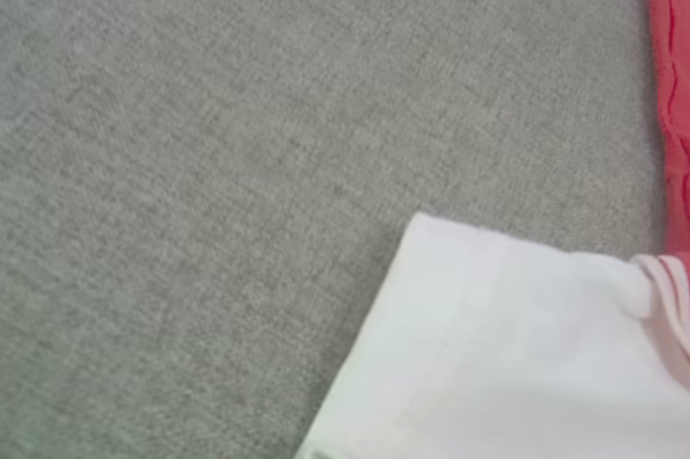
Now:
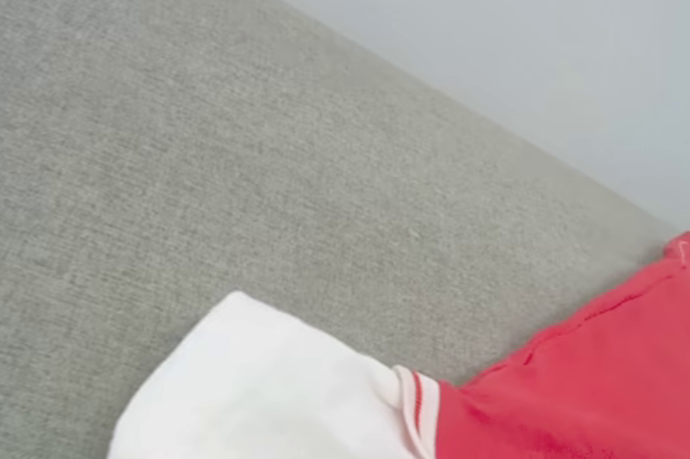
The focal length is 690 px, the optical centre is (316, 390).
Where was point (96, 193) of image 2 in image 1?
[517, 36]
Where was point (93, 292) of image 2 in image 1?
[515, 134]
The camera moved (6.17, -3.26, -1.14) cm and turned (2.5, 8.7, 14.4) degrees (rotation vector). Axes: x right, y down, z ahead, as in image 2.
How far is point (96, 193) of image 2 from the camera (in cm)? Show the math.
Match in image 1: (517, 36)
Lens distortion: small
Without the rotation = (517, 36) rotated by (-2.5, -8.7, -14.4) degrees = (320, 56)
Disparity in x = 320 - 96 = 224 px
Pixels from centre = 320 - 316 = 4 px
Depth = (focal length * move right - pixels from centre * move ahead) / disparity = (690 * 6.17 - 4 * (-1.14)) / 224 = (4257.3 - (-4.56)) / 224 = 4261.86 / 224 = 19.0 cm
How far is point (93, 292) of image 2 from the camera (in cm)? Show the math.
Match in image 1: (515, 134)
Lens distortion: small
Without the rotation = (515, 134) rotated by (-2.5, -8.7, -14.4) degrees = (342, 146)
Disparity in x = 342 - 93 = 249 px
Pixels from centre = 342 - 316 = 26 px
Depth = (focal length * move right - pixels from centre * move ahead) / disparity = (690 * 6.17 - 26 * (-1.14)) / 249 = (4257.3 - (-29.64)) / 249 = 4286.94 / 249 = 17.2 cm
